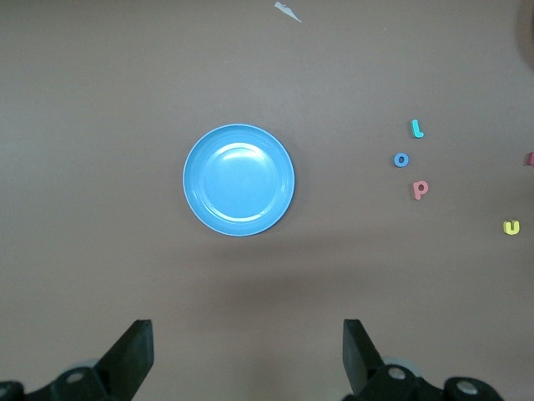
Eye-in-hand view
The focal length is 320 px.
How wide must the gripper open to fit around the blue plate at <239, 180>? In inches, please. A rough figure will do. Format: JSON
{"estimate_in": 8}
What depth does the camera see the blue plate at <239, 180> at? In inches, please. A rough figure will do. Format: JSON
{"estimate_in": 23}
